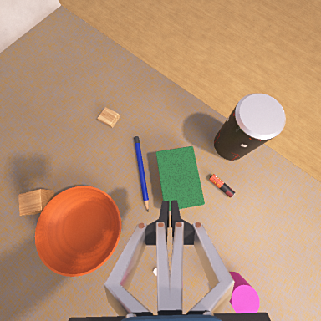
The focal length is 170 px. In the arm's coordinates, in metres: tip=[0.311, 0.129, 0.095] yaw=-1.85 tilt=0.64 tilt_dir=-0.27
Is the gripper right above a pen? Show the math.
Pen: pixel (141, 171)
Spot straight below the gripper: (170, 204)
Error right in the picture ≈ -0.052 m
Error up in the picture ≈ 0.058 m
Picture right, in the arm's axes = (cos(yaw), sin(yaw)) = (cos(-1.85), sin(-1.85)) = (-0.276, -0.961)
Picture up, in the arm's axes = (-sin(yaw), cos(yaw)) = (0.961, -0.276)
Move = error right × picture right + error up × picture up = -0.052 × (-0.276, -0.961) + 0.058 × (0.961, -0.276) = (0.070, 0.034) m
Goal = tip + move = (0.311, 0.129) + (0.070, 0.034) = (0.381, 0.163) m
Length of the move = √(0.070² + 0.034²) = 0.078 m
Lined up (within 0.02 m)? 0.078 ≥ 0.02, so no
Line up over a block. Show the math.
Block: pixel (109, 117)
Spot straight below the gripper: (170, 204)
Error right in the picture ≈ -0.118 m
Error up in the picture ≈ 0.163 m
Picture right, in the arm's axes = (cos(yaw), sin(yaw)) = (cos(-1.85), sin(-1.85)) = (-0.276, -0.961)
Picture up, in the arm's axes = (-sin(yaw), cos(yaw)) = (0.961, -0.276)
Move = error right × picture right + error up × picture up = -0.118 × (-0.276, -0.961) + 0.163 × (0.961, -0.276) = (0.189, 0.068) m
Goal = tip + move = (0.311, 0.129) + (0.189, 0.068) = (0.500, 0.197) m
Length of the move = √(0.189² + 0.068²) = 0.201 m
Already lined up (within 0.02 m)? 0.201 ≥ 0.02, so no
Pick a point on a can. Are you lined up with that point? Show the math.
Can: pixel (249, 126)
Spot straight below the gripper: (170, 204)
Error right in the picture ≈ 0.100 m
Error up in the picture ≈ 0.095 m
Picture right, in the arm's axes = (cos(yaw), sin(yaw)) = (cos(-1.85), sin(-1.85)) = (-0.276, -0.961)
Picture up, in the arm's axes = (-sin(yaw), cos(yaw)) = (0.961, -0.276)
Move = error right × picture right + error up × picture up = 0.100 × (-0.276, -0.961) + 0.095 × (0.961, -0.276) = (0.064, -0.122) m
Goal = tip + move = (0.311, 0.129) + (0.064, -0.122) = (0.375, 0.007) m
Length of the move = √(0.064² + (-0.122)²) = 0.138 m
Lined up (within 0.02 m)? 0.138 ≥ 0.02, so no
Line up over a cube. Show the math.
Cube: pixel (34, 201)
Spot straight below the gripper: (170, 204)
Error right in the picture ≈ -0.215 m
Error up in the picture ≈ 0.005 m
Picture right, in the arm's axes = (cos(yaw), sin(yaw)) = (cos(-1.85), sin(-1.85)) = (-0.276, -0.961)
Picture up, in the arm's axes = (-sin(yaw), cos(yaw)) = (0.961, -0.276)
Move = error right × picture right + error up × picture up = -0.215 × (-0.276, -0.961) + 0.005 × (0.961, -0.276) = (0.064, 0.205) m
Goal = tip + move = (0.311, 0.129) + (0.064, 0.205) = (0.375, 0.334) m
Length of the move = √(0.064² + 0.205²) = 0.215 m
Already lined up (within 0.02 m)? 0.215 ≥ 0.02, so no
